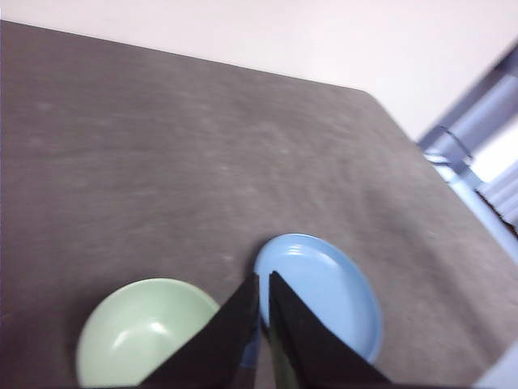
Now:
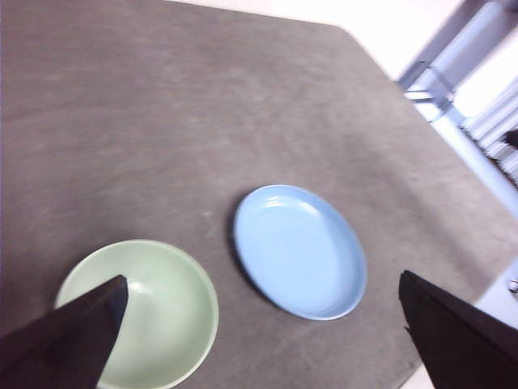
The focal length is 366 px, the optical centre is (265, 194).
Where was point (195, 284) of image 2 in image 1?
hidden
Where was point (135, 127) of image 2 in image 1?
[169, 171]
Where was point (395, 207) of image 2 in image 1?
[413, 265]
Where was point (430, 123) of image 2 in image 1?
[449, 185]
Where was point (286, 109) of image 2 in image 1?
[309, 163]
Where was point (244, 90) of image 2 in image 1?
[271, 143]
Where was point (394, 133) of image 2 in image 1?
[413, 192]
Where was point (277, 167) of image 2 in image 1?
[298, 217]
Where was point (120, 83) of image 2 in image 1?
[159, 131]
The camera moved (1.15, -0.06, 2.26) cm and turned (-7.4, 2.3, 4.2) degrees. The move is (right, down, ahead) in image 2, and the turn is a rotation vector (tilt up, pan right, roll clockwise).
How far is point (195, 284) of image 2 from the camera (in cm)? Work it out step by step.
In image 1: hidden, so can't triangulate
Estimated depth ≈ 38.8 cm
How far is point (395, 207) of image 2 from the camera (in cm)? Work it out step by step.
In image 1: (413, 265)
Lens distortion: small
Without the rotation = (413, 265) rotated by (7.4, -2.3, -4.2) degrees = (397, 206)
Shift in x = 397 − 395 = 2 px, too small to triangulate
Estimated depth ≈ 69.3 cm
